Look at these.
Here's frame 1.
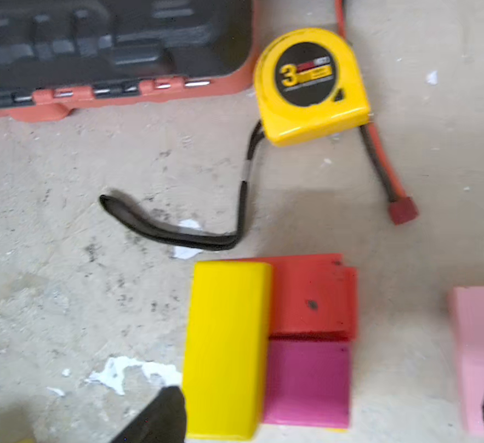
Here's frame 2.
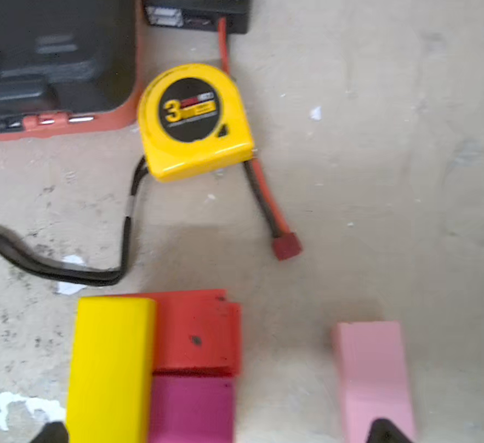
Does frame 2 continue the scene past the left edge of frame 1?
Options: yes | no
no
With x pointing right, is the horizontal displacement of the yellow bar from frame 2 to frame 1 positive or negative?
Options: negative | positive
positive
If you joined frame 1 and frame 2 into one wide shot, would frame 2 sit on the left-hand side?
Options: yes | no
no
